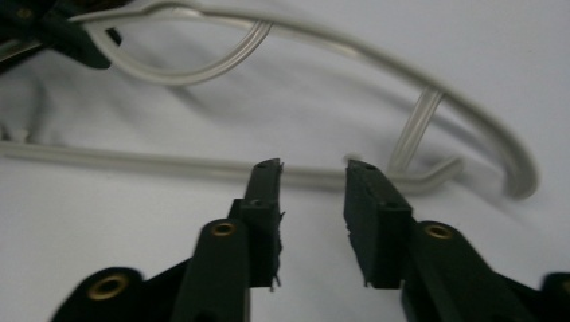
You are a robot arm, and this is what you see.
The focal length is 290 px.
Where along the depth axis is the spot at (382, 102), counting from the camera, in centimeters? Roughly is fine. Around 21 cm
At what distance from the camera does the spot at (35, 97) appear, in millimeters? Around 255 mm
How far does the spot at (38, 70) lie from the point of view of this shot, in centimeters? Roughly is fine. Around 28 cm
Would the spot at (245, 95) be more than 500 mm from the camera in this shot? Nope
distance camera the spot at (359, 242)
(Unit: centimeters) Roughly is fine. Around 9 cm
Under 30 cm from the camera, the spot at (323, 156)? Yep
